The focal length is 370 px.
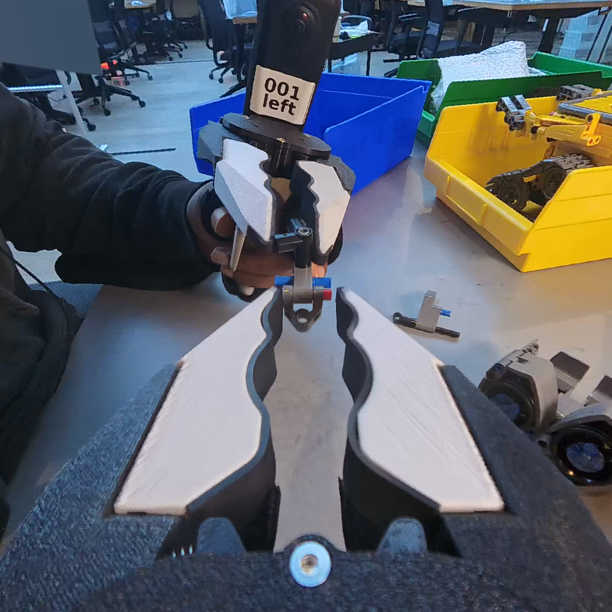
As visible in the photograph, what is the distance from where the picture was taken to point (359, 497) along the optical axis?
0.073 metres

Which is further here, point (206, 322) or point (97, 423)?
point (206, 322)

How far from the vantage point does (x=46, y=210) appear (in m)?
0.341

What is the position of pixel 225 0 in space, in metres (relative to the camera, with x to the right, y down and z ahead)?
(-0.486, -1.859, 2.367)

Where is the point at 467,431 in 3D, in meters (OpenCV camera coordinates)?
(0.034, 0.026, 0.074)

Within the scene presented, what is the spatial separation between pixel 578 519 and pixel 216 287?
0.334 metres

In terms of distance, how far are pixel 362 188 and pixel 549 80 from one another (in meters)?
0.351

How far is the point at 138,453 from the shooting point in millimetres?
71

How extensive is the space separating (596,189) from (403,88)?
1.240 feet

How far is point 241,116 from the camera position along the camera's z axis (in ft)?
0.828

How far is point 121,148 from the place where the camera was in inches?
118.01

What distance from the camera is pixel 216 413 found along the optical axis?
80mm

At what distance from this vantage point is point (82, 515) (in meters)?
0.060

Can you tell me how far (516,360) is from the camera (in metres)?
0.214

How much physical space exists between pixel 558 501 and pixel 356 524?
0.152m

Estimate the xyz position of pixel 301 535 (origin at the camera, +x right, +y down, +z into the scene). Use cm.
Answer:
(-0.2, 11.7, 17.9)

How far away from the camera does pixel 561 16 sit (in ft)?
8.811

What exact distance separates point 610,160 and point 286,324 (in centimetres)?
33.3

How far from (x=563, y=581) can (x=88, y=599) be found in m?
0.068
